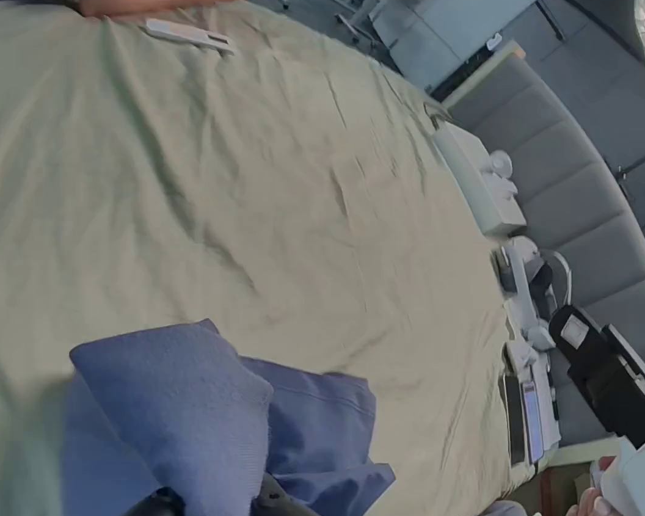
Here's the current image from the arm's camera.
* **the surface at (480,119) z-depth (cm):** 106.6
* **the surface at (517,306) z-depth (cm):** 70.9
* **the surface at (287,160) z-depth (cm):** 44.4
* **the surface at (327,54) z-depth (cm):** 78.2
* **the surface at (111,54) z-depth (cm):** 36.4
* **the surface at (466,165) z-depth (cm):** 79.8
